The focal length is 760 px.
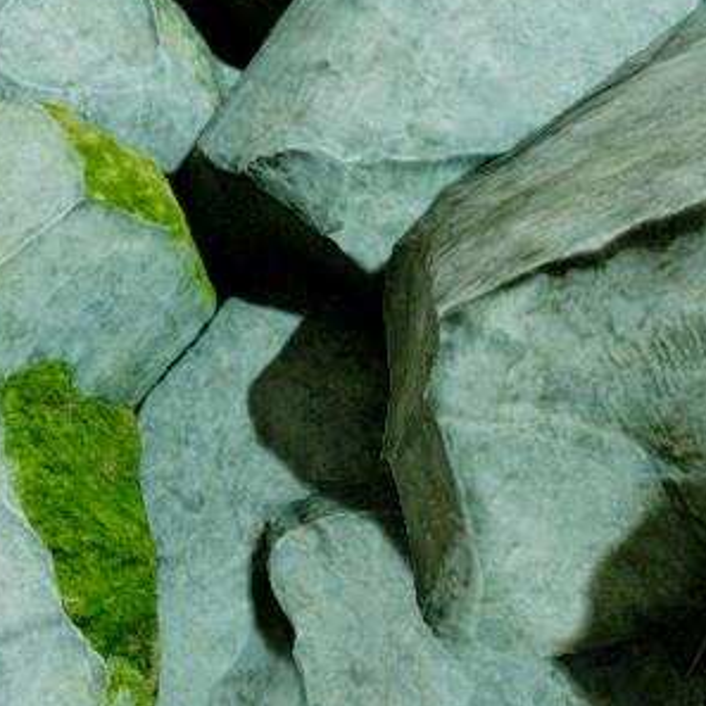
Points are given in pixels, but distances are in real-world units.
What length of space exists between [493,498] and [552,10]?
190 cm

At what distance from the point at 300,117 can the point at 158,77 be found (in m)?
1.40

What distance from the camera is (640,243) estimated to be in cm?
192

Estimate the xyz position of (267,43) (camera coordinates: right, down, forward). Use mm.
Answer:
(-430, -1544, 3611)

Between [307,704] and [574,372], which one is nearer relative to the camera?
[574,372]

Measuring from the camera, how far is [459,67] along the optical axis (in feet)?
9.71

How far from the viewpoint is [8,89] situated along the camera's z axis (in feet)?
12.5

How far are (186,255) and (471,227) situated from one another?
1781 millimetres

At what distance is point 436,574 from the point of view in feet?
8.66

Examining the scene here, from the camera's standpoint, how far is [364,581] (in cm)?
290

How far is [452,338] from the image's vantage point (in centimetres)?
225

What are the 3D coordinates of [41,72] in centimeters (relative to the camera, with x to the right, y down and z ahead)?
(-168, -151, 385)

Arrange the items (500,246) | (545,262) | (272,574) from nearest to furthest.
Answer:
(545,262), (500,246), (272,574)

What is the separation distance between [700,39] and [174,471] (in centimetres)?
302

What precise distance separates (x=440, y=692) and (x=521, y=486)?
0.78m

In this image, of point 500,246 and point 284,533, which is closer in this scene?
point 500,246

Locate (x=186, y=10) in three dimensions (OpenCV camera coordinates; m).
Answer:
(-0.99, -2.03, 4.24)

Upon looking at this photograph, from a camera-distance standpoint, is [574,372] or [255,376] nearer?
[574,372]

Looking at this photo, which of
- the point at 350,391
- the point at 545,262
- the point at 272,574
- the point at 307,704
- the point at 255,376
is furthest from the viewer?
the point at 255,376

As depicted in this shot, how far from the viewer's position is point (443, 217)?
2.90 metres

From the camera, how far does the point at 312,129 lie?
3.07m

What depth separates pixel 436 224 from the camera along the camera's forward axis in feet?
9.54

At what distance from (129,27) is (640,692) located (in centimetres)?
381
